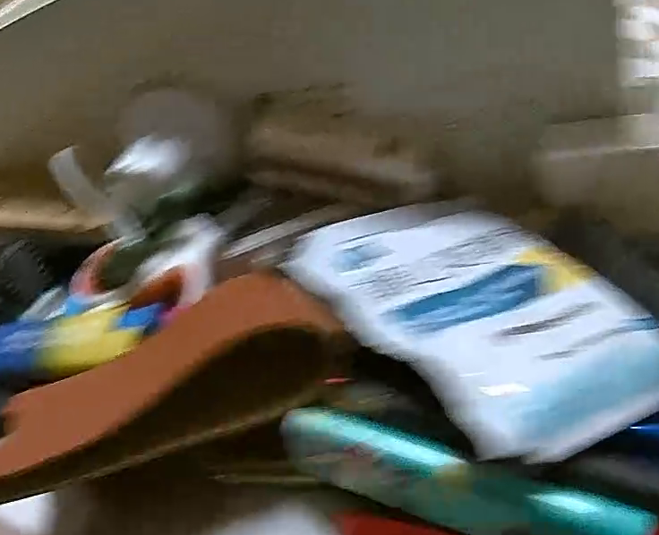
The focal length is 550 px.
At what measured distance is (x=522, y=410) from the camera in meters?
0.097

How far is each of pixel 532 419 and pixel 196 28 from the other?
0.495 feet

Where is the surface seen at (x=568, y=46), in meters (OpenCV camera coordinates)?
(0.067, -0.064, 0.136)

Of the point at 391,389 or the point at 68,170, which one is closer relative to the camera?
the point at 391,389

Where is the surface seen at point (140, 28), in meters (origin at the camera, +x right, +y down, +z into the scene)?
(-0.061, -0.086, 0.172)

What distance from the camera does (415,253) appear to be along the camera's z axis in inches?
5.77

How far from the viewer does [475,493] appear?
100 mm

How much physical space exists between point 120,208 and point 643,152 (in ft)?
0.551

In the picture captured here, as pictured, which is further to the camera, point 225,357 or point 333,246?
point 333,246

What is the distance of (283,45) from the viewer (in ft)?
0.543

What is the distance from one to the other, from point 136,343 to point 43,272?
0.332ft

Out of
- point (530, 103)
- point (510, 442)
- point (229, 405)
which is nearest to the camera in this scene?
point (510, 442)

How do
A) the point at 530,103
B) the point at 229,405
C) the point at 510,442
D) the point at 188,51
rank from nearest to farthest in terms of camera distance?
the point at 510,442
the point at 229,405
the point at 530,103
the point at 188,51

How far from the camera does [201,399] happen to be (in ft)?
0.388

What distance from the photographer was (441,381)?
0.109 metres

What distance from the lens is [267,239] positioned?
7.36 inches

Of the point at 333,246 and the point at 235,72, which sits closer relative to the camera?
the point at 333,246

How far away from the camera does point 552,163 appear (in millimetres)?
144

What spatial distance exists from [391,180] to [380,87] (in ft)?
0.098

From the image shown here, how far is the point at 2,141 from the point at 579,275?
0.827 ft

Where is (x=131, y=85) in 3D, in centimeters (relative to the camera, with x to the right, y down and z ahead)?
(-7.1, -7.2, 19.1)

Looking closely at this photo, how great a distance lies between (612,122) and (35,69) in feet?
0.683

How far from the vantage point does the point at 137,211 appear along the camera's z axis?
18.5 centimetres
